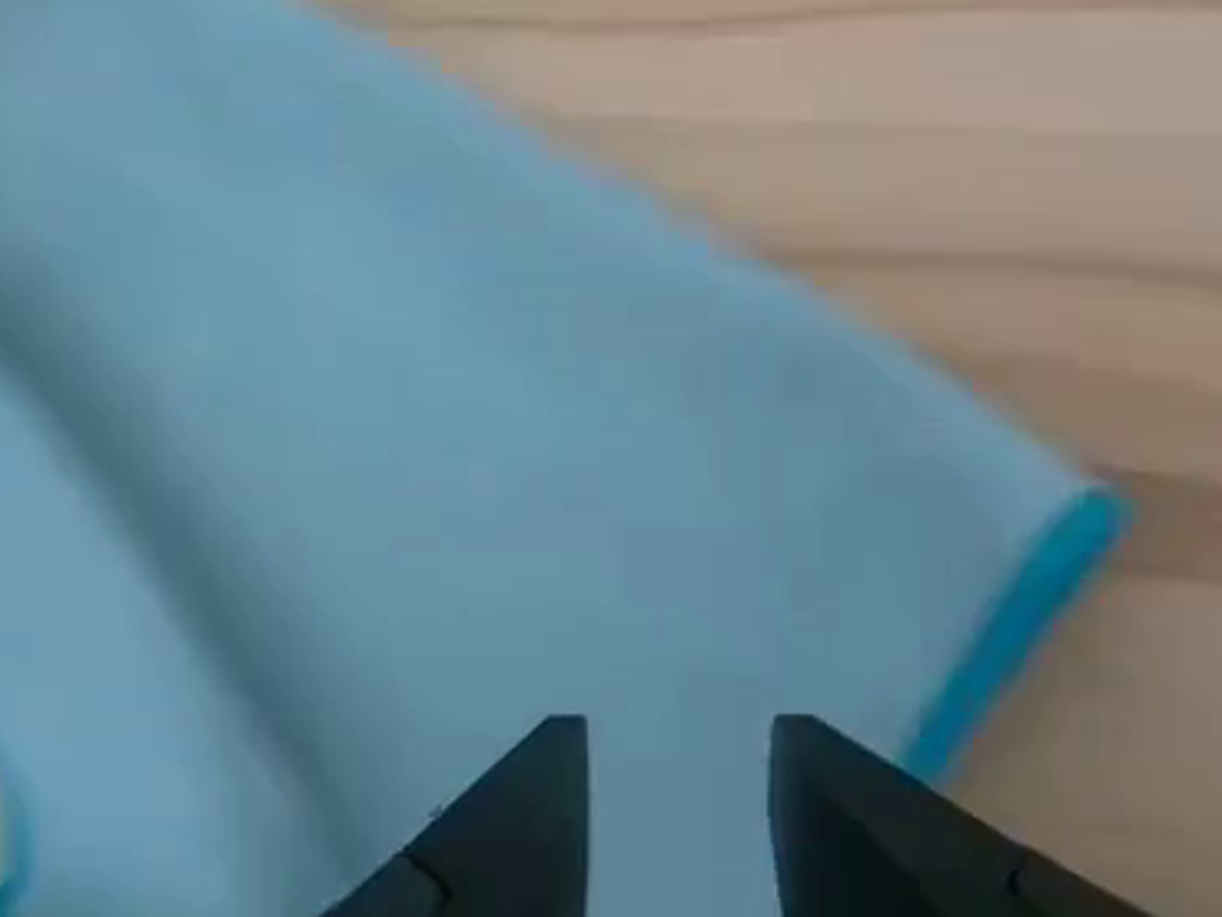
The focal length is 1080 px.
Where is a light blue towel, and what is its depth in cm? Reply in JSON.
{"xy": [330, 460], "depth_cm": 20.4}
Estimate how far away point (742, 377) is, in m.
0.174
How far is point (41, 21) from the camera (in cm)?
23.8
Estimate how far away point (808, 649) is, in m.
0.168
